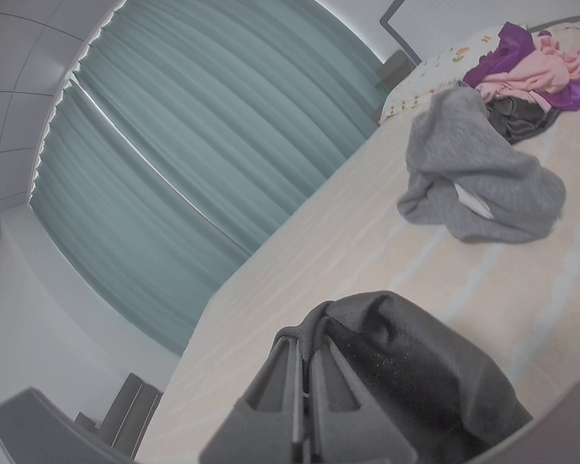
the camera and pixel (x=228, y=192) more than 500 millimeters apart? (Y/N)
Y
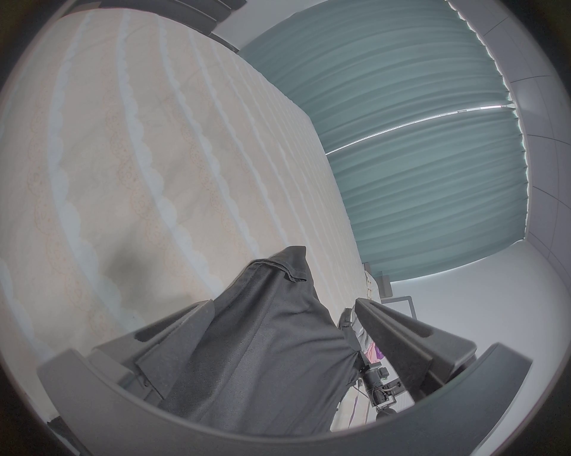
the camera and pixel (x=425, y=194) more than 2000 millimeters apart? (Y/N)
N
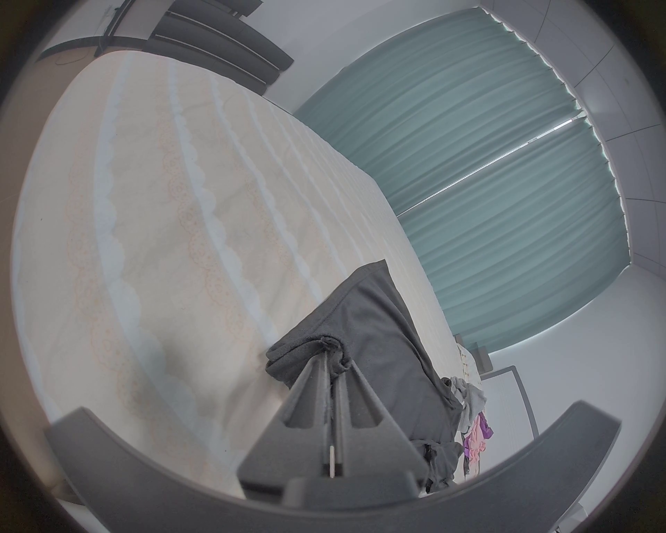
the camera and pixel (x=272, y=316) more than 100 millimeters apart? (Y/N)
Y
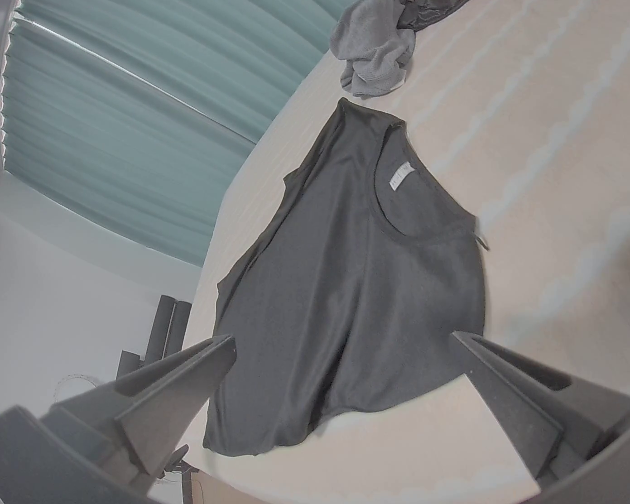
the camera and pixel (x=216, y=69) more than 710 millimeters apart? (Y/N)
Y
